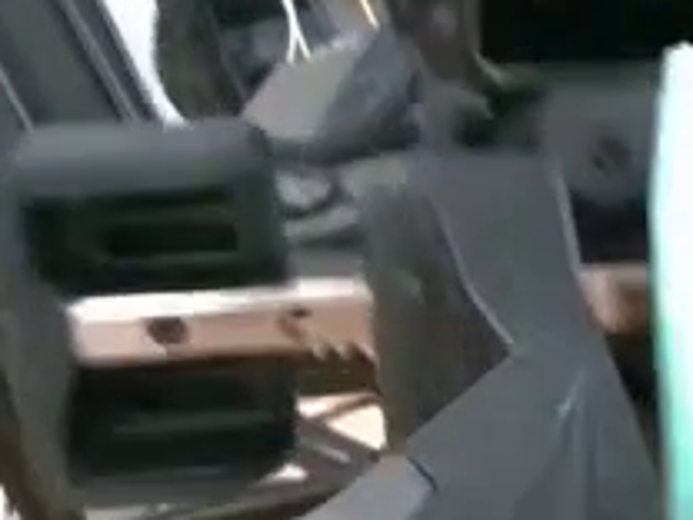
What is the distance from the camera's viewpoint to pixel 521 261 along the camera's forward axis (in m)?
0.164

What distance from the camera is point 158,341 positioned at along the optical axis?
0.650 feet

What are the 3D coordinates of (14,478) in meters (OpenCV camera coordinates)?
(-0.169, 0.115, 0.659)

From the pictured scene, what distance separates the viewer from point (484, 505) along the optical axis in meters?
0.068

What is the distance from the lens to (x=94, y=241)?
0.200 meters

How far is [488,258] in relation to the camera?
6.51 inches

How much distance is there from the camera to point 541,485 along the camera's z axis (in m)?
0.072

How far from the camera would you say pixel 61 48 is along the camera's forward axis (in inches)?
125.88

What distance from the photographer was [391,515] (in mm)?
68

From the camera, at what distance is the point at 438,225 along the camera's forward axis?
0.560 ft
